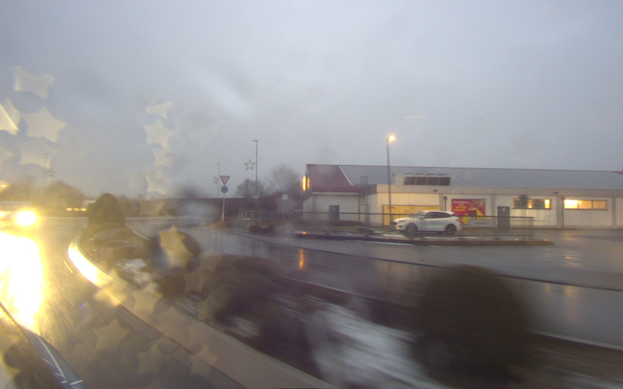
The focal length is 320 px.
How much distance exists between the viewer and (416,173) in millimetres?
32918

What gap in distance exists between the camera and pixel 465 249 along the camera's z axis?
47.2 feet

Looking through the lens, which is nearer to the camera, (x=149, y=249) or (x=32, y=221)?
(x=149, y=249)

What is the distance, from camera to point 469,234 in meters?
14.3

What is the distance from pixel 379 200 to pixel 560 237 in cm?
1864

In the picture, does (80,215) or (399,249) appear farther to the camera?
(80,215)

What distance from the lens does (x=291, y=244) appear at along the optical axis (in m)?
13.3

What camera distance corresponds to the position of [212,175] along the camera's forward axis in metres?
26.0

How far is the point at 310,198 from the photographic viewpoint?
41.0 m

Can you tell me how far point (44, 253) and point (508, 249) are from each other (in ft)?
52.0

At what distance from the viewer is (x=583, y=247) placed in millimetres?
13014

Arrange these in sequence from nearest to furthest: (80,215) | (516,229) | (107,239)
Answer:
(107,239)
(516,229)
(80,215)

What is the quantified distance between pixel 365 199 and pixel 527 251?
24.6 m

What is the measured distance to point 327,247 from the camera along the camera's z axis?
12.5m

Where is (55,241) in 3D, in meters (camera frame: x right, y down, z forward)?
(-10.13, 1.88, 13.07)

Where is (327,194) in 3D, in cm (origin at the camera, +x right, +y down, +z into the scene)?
(229, 16, 3635)

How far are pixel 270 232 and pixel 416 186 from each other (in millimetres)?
19623

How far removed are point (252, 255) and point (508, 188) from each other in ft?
87.8

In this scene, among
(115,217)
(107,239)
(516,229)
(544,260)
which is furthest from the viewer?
(115,217)

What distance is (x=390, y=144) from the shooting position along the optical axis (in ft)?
71.3

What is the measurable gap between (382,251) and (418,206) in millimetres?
21640

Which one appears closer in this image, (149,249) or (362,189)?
(149,249)

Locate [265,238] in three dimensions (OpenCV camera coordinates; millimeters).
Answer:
(-2012, 2114, 15704)
